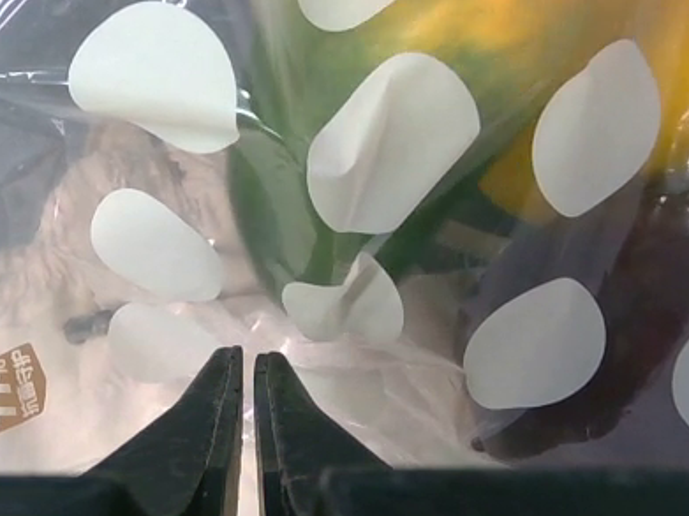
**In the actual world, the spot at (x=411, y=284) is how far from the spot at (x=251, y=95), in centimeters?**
4.6 cm

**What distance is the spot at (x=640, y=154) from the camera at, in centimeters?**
13.8 cm

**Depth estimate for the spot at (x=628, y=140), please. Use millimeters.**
135 mm

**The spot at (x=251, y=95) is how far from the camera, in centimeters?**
11.7 cm

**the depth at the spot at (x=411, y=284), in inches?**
5.3 in

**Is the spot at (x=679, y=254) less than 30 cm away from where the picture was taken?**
yes

